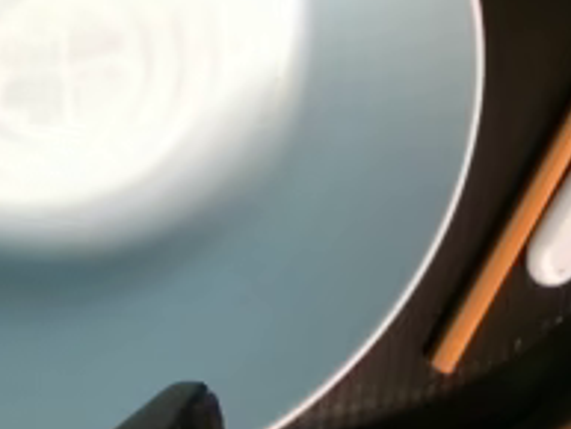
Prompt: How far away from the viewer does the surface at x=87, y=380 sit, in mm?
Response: About 179 mm

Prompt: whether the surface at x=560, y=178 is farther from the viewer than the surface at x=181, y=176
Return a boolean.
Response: True

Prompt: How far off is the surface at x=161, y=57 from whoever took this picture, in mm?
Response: About 186 mm

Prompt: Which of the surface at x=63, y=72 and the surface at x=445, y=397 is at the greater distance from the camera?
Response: The surface at x=445, y=397

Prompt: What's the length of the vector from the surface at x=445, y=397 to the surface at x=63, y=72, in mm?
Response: About 135 mm

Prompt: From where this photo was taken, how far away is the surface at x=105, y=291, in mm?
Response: About 193 mm

